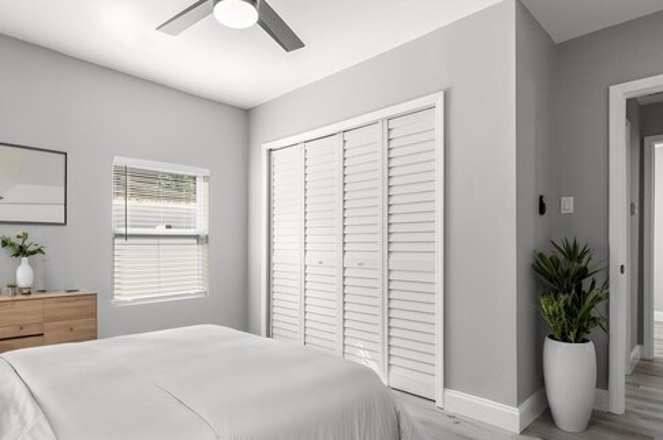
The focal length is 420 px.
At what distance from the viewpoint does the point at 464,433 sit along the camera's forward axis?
2.60 m

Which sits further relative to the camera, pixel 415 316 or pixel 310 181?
pixel 310 181

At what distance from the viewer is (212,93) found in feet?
14.0

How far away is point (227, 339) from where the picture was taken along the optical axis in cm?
236

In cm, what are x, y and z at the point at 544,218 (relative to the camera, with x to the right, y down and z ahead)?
(153, 0, 318)

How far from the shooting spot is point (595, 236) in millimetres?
3134

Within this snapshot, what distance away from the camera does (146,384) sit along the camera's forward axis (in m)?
1.59

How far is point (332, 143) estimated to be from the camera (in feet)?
13.0

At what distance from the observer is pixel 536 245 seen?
9.89 ft

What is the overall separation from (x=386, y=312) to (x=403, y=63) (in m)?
1.98

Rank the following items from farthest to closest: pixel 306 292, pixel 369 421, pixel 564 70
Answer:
pixel 306 292 → pixel 564 70 → pixel 369 421

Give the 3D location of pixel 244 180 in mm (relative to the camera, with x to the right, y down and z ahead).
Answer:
(-1004, -447, 4744)

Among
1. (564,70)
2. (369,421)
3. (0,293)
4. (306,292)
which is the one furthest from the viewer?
(306,292)

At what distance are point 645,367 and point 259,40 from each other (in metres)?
4.44

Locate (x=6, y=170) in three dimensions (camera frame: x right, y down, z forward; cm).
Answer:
(-246, -37, 298)

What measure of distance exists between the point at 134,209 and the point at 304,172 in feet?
5.49

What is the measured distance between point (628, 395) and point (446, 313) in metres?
1.60

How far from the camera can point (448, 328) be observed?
119 inches

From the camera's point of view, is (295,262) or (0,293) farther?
(295,262)

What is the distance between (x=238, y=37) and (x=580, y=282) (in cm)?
294

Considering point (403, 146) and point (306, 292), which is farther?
point (306, 292)

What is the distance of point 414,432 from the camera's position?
1.99 m

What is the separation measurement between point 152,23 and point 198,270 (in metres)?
2.36
